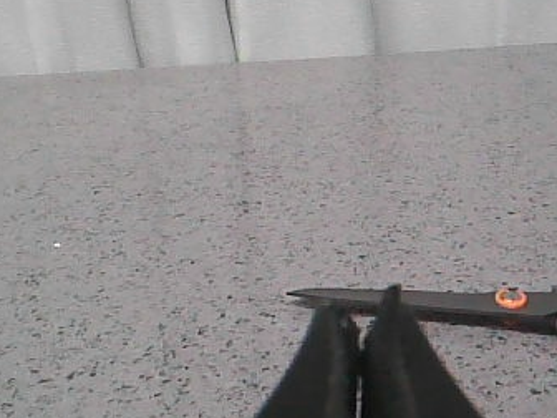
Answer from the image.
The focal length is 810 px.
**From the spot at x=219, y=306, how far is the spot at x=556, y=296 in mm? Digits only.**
123

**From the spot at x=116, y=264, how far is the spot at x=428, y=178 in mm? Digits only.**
151

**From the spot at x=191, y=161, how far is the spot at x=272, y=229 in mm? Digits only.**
97

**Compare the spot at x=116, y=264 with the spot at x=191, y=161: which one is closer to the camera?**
spot at x=116, y=264

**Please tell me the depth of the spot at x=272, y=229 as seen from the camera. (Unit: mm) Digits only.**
365

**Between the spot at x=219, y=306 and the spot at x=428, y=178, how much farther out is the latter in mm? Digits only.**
81

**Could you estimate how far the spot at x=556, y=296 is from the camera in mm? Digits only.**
282

